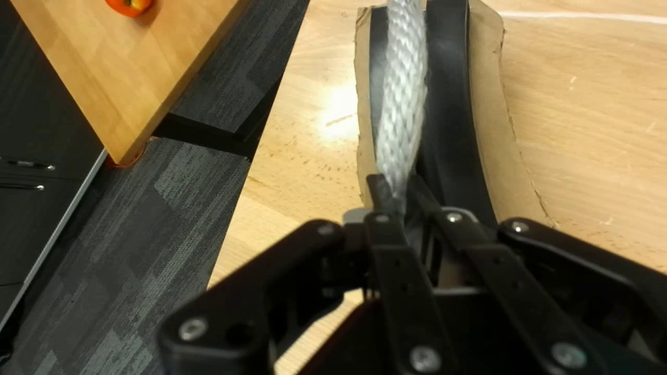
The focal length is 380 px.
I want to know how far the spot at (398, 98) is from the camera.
Roughly 162 mm
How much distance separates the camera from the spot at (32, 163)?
Roughly 1512 mm
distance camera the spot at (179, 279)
Roughly 1658 mm
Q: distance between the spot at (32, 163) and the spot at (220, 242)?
Roughly 792 mm
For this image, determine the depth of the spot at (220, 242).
Roughly 1573 mm
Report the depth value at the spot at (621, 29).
Roughly 268 mm
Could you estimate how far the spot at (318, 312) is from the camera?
Roughly 118 mm
